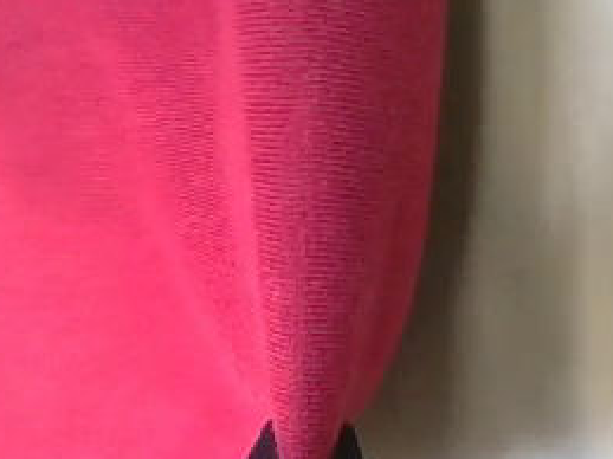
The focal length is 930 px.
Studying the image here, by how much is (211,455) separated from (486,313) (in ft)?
0.230

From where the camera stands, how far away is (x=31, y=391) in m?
0.215

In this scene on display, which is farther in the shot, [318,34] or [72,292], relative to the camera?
[72,292]

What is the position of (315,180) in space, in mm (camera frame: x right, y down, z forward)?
(1, -6, 121)

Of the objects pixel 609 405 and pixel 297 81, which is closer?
pixel 297 81

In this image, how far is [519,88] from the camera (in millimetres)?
155

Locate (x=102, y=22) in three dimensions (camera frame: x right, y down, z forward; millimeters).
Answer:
(-39, -40, 186)

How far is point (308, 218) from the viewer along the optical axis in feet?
0.395

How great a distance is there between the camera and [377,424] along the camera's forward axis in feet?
0.605

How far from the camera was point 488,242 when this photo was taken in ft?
0.536

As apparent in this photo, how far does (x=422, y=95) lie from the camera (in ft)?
0.433

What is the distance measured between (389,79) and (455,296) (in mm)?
57

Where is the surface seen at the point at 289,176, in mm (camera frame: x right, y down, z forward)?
(-2, -7, 121)

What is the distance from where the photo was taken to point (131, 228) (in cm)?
19.5

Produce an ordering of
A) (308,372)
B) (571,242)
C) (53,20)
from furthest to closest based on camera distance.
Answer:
(53,20)
(571,242)
(308,372)

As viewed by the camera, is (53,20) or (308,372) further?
(53,20)

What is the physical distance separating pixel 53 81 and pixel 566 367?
11.8 cm

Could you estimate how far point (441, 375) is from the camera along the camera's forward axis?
174mm

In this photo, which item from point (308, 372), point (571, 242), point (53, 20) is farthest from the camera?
point (53, 20)

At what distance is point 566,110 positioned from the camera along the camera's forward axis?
0.495 feet

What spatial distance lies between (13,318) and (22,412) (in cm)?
2.4

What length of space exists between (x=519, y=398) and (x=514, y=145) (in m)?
0.046

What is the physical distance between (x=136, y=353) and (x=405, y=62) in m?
0.101
